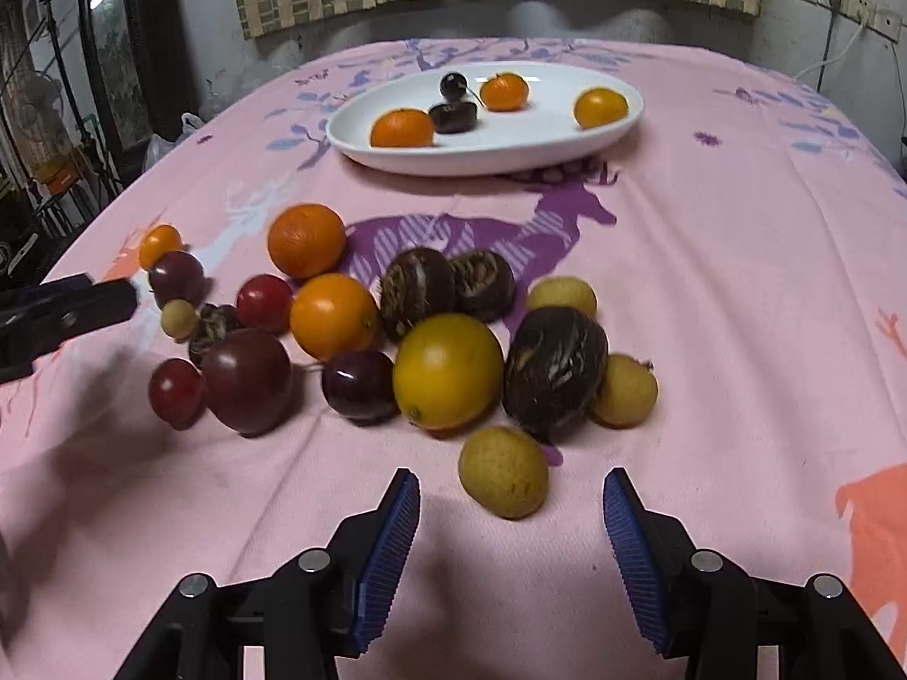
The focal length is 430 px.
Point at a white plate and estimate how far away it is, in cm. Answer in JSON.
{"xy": [543, 143], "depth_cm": 22.3}
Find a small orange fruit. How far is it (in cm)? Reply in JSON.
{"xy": [306, 235], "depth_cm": 19.4}
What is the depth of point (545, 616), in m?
0.112
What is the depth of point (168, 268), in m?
0.190
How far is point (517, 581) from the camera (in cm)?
12.0
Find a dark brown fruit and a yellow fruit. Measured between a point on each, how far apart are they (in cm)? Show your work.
Dark brown fruit: at (248, 371), depth ≈ 13.7 cm
Yellow fruit: at (449, 362), depth ≈ 13.5 cm
Offset across the image ≈ 7.7 cm
Depth offset = 13.7 - 13.5 = 0.2 cm
Straight-line distance = √(offset across the image² + depth offset²) = √(7.7² + 0.2²) = 7.7 cm
